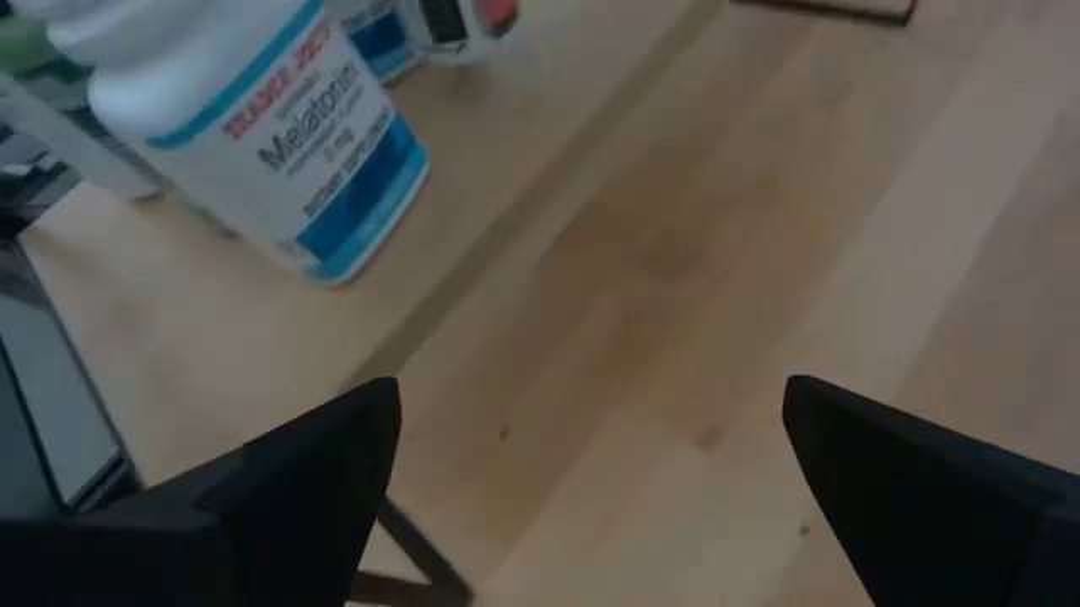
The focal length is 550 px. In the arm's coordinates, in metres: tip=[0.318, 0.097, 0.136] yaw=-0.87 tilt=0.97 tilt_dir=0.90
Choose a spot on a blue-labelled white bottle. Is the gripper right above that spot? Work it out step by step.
Blue-labelled white bottle: at (255, 135)
Spot straight below the gripper: (666, 541)
Gap right in the picture ~ -0.058 m
Gap up in the picture ~ 0.046 m
Picture right, in the arm's axes = (cos(yaw), sin(yaw)) = (cos(-0.87), sin(-0.87)) = (0.645, -0.764)
Picture up, in the arm's axes = (-sin(yaw), cos(yaw)) = (0.764, 0.645)
Move = gap right * picture right + gap up * picture up = -0.058 * (0.645, -0.764) + 0.046 * (0.764, 0.645) = (-0.002, 0.074) m
New position = tip + move = (0.318, 0.097) + (-0.002, 0.074) = (0.316, 0.171) m
Length of the move = sqrt((-0.002)**2 + 0.074**2) = 0.074 m
Lined up (within 0.02 m)? 0.074 >= 0.02, so no
